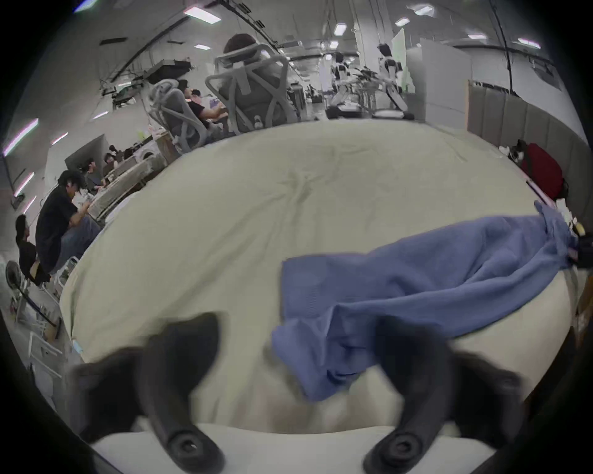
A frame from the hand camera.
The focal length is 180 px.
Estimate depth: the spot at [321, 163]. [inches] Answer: 14 inches
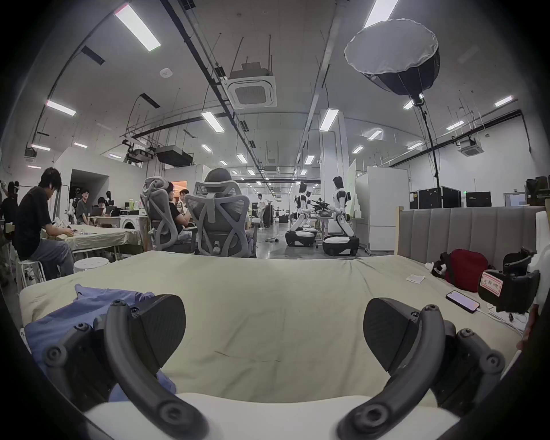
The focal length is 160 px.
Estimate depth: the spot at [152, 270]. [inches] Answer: 27 inches
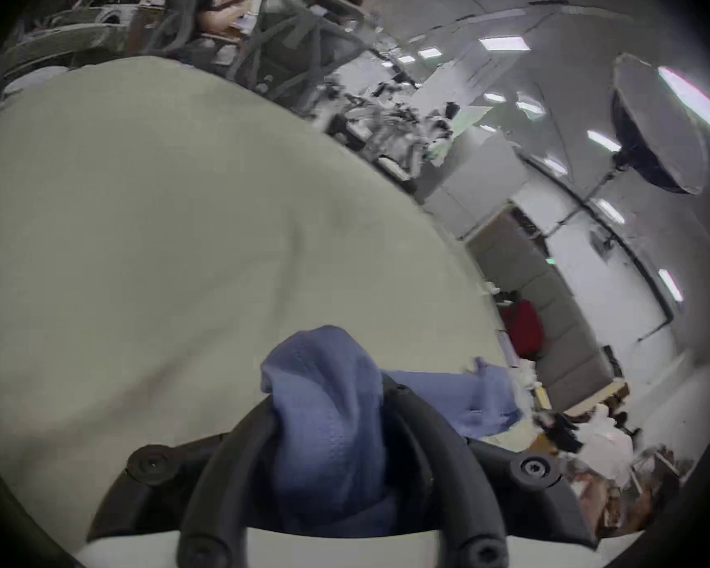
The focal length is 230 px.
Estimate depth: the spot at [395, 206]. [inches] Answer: 30 inches
